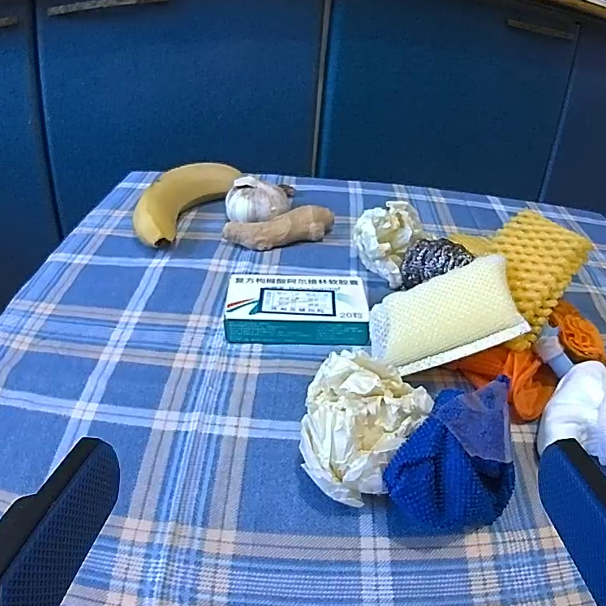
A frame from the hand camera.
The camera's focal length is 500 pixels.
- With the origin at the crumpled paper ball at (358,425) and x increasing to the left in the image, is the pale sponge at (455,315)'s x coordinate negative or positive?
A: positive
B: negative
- B
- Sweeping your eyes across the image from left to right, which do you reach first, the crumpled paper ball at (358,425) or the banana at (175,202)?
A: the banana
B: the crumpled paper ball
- A
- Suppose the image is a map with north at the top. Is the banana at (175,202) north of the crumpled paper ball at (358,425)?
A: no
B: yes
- B
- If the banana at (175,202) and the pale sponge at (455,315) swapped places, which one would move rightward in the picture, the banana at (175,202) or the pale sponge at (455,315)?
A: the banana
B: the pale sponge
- A
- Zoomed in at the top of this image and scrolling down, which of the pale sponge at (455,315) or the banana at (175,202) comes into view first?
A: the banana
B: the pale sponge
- A
